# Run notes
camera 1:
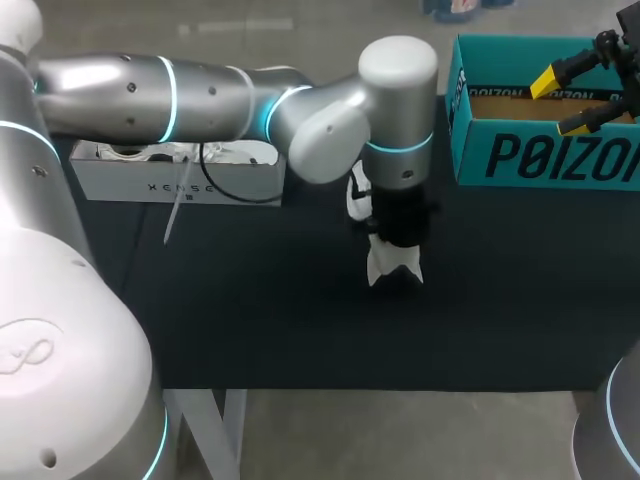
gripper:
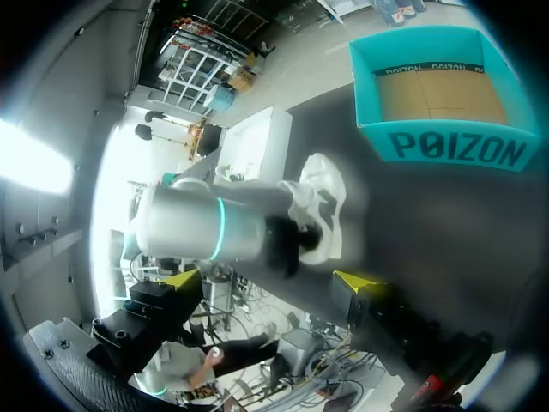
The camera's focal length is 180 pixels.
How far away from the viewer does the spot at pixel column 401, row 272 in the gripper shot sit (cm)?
28.6 centimeters
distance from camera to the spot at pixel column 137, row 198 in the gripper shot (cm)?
141.1 centimeters
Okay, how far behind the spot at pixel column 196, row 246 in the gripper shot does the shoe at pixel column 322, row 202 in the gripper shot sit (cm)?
19.5 centimeters
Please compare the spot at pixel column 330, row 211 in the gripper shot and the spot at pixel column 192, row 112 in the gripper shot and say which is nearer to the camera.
the spot at pixel column 330, row 211 in the gripper shot
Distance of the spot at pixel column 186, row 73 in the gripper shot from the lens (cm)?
301.3 centimeters
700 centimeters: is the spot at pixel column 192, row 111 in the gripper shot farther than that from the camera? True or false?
false
